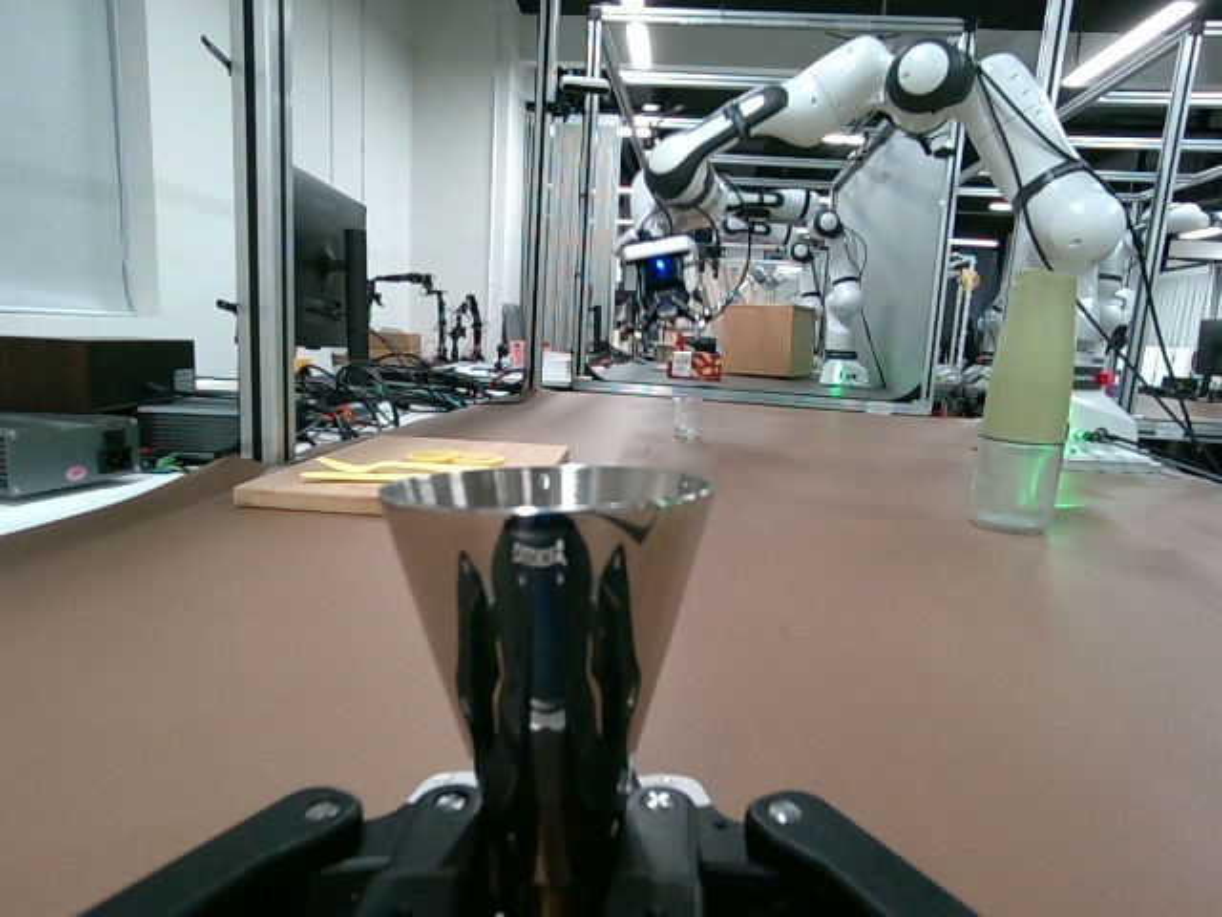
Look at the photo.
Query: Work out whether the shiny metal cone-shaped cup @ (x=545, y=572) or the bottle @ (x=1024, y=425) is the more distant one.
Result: the bottle
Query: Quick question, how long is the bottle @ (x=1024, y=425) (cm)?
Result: 22.9 cm
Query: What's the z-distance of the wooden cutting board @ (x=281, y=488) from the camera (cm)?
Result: 60.7 cm
